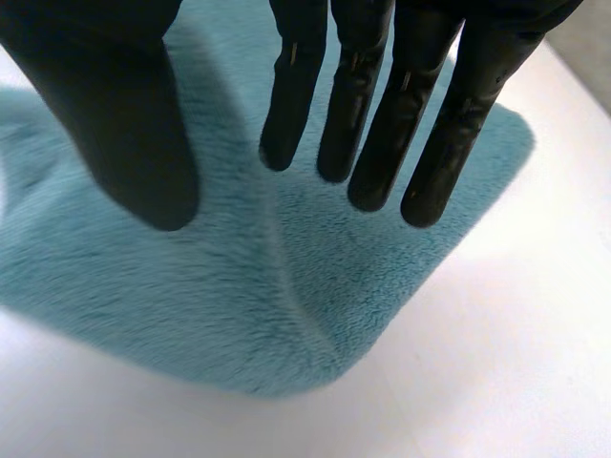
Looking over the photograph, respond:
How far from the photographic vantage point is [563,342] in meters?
0.27

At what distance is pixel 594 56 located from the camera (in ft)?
1.73

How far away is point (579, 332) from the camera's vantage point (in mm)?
281

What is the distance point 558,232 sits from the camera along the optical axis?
33.0cm

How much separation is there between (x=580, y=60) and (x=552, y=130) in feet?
0.70

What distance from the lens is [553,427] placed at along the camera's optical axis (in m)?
0.23

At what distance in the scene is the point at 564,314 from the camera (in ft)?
0.93

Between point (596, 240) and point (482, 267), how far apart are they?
155mm

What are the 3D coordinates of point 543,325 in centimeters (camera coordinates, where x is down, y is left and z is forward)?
(7.3, -17.6, 27.2)

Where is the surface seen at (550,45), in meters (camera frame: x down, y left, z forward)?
(-0.274, -0.376, 0.564)

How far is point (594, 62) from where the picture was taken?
52.7 cm

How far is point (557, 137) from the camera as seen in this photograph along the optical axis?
421 millimetres

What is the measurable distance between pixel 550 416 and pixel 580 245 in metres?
0.17

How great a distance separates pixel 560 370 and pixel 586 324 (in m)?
0.06

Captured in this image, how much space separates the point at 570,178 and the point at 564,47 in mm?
294

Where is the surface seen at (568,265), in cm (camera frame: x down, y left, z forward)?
(3.3, -22.3, 31.2)

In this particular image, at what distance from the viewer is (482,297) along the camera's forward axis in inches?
10.58
